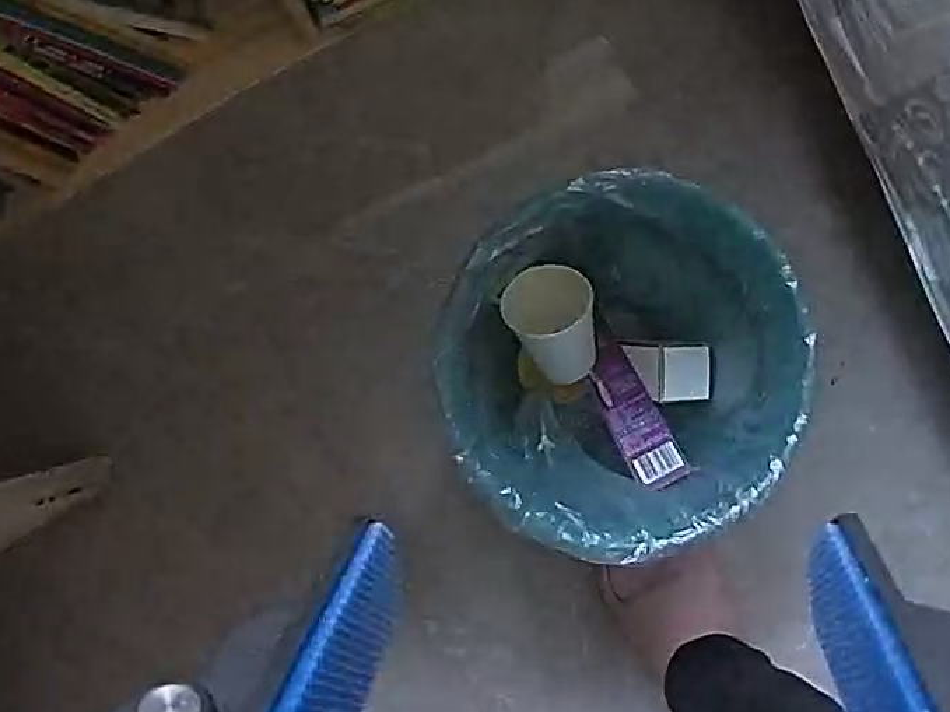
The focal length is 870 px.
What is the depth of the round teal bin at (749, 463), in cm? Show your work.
Physical size ≈ 24.9 cm
Edge pixels: (536, 543), (710, 195)
Apparent size = sqrt((710 - 536)^2 + (543 - 195)^2) = 389 px
Distance = focal length * physical size / apparent size = 870 * 24.9 / 389 = 55.7 cm
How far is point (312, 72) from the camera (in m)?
0.790
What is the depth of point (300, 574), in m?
0.770
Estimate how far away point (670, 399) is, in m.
0.700
